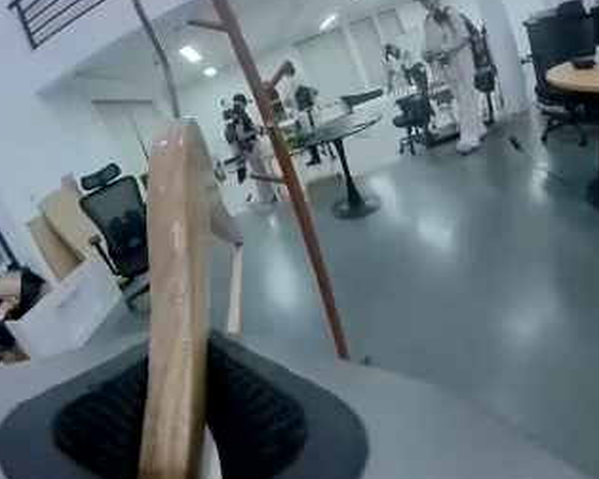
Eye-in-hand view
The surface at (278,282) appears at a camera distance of 227 centimetres.
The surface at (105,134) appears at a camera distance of 371 centimetres.
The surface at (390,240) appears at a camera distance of 226 centimetres.
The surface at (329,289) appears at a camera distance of 90 centimetres.
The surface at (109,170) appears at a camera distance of 207 centimetres.
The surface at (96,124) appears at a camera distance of 347 centimetres.
